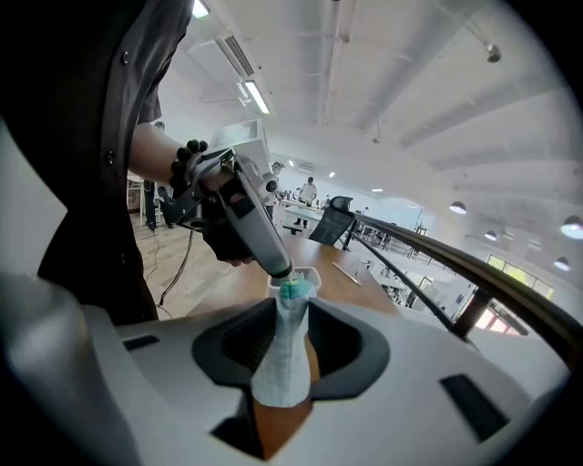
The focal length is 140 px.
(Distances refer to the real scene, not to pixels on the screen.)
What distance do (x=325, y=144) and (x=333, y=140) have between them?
276 mm

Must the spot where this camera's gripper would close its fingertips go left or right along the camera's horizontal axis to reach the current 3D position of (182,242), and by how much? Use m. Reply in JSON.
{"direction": "left", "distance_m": 1.675}

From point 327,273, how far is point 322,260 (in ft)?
0.392

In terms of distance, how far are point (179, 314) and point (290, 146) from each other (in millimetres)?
4577

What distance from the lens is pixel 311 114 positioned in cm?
319.7

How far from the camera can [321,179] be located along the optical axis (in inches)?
187.59

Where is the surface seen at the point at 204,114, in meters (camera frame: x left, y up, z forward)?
(2.231, 2.963, 2.532)

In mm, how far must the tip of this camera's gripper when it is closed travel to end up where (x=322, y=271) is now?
490

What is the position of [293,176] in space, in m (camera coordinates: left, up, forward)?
(-0.092, 1.998, 4.934)

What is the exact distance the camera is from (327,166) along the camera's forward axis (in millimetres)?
3919

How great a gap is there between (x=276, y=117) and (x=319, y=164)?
2.054 m

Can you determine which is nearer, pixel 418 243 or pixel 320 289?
pixel 320 289

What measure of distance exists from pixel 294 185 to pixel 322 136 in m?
1.990

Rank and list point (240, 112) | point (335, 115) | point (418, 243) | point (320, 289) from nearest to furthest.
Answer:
1. point (320, 289)
2. point (418, 243)
3. point (335, 115)
4. point (240, 112)

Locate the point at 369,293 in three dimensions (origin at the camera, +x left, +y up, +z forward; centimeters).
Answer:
(-30.7, -25.4, 46.7)

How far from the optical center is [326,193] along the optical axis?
4924 mm

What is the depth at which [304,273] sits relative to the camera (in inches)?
14.90

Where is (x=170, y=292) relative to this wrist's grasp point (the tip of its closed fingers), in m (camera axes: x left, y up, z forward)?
(1.116, -0.539, 0.854)

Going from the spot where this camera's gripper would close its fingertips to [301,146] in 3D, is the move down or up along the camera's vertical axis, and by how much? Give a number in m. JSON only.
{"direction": "up", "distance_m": 2.599}

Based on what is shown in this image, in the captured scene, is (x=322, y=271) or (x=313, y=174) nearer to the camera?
(x=322, y=271)

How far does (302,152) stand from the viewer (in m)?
3.899

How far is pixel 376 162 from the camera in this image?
3.574 meters

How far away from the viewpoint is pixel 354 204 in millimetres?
4829

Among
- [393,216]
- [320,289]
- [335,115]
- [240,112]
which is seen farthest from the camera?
[393,216]

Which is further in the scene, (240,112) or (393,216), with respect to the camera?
(393,216)

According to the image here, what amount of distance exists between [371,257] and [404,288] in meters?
2.442

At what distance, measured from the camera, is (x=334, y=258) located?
727mm
